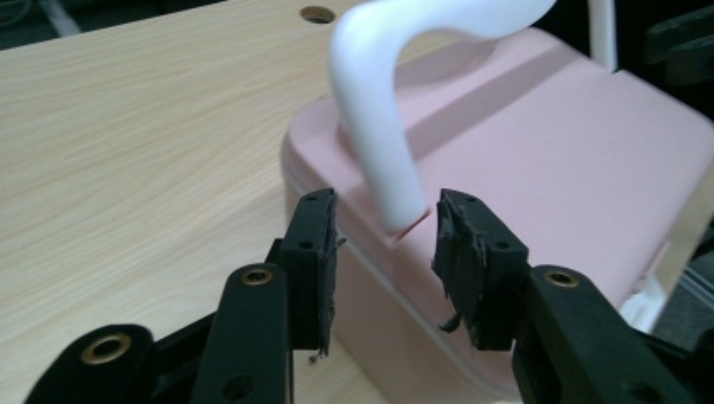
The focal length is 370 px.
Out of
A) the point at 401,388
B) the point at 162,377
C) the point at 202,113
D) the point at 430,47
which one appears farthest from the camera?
the point at 430,47

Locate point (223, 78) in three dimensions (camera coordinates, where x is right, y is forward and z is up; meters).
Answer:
(-0.144, 0.398, 0.135)

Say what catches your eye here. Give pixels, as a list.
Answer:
- handle (379, 127)
- box (548, 169)

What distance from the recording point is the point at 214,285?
0.868 feet

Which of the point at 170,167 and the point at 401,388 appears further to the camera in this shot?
the point at 170,167

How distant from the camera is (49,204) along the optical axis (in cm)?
28.0

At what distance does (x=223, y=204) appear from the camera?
12.02 inches

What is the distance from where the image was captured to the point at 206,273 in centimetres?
26.9

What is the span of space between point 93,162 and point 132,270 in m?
0.114

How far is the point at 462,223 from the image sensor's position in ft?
0.270

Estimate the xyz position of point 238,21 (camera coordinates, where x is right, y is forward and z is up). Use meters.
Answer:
(-0.151, 0.469, 0.233)

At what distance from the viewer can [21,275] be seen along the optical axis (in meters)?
0.247

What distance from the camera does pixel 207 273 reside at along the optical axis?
26.9cm

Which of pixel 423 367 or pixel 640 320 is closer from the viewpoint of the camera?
pixel 423 367

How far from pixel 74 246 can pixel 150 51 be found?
0.248 meters

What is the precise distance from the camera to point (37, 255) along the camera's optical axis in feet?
0.841

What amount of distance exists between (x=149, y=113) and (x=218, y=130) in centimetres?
6.9

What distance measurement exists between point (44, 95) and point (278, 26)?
26.9cm
